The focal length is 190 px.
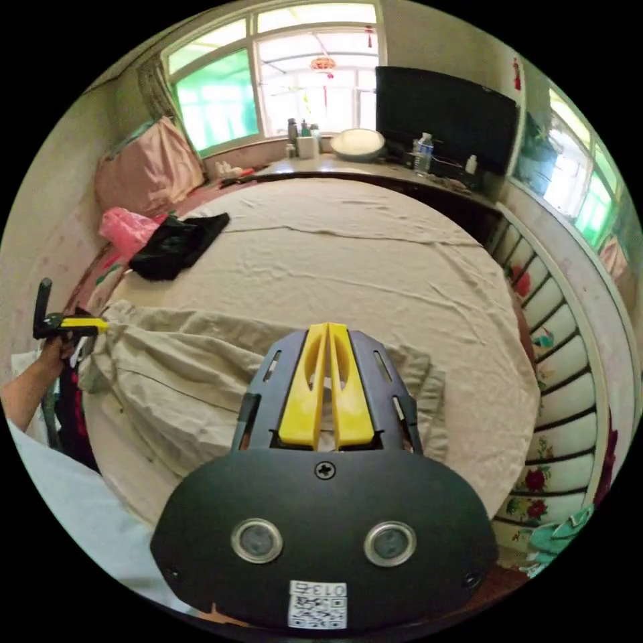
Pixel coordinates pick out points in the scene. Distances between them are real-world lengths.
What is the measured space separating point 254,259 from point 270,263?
1.62 inches

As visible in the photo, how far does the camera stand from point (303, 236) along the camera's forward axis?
1.315 ft

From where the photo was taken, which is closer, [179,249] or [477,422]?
[477,422]

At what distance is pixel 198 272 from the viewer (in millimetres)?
358

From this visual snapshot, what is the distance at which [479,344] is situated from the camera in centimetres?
24.5

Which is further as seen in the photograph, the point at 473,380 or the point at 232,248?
the point at 232,248

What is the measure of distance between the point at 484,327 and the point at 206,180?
2.01m

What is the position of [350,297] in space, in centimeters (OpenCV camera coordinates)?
(4.7, -4.8, 30.3)

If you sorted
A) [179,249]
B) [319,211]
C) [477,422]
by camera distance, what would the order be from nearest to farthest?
[477,422], [179,249], [319,211]

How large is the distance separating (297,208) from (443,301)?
459 millimetres

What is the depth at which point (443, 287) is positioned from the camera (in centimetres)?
31.1

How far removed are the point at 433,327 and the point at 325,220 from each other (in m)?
0.36

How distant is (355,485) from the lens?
0.129ft

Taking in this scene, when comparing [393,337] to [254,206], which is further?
[254,206]

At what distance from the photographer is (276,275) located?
0.34m

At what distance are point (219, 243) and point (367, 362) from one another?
489 millimetres

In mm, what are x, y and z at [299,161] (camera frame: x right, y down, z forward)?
(-126, -904, 794)

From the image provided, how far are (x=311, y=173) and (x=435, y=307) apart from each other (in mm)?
765

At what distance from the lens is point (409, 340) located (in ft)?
0.84

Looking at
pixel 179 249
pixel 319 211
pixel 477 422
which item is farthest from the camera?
pixel 319 211

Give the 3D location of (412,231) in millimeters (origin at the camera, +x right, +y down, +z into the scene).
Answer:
(234, -243, 413)

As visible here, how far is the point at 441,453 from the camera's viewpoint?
166mm

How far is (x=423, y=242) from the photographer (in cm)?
38.5
